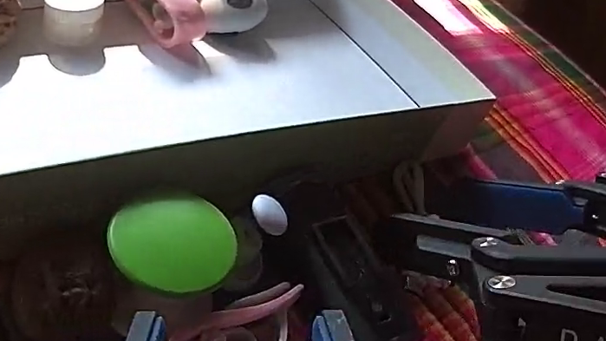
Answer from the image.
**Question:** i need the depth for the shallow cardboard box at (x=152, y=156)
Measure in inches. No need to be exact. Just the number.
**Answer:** 6

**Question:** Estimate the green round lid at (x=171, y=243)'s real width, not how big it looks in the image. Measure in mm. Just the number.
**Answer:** 33

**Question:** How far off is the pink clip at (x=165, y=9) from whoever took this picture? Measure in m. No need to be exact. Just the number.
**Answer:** 0.23

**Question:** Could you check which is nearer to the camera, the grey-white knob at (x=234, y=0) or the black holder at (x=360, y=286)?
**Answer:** black holder

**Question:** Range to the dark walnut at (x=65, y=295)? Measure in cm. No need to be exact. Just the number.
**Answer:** 12

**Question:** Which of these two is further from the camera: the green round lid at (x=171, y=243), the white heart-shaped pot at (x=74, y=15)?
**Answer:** white heart-shaped pot

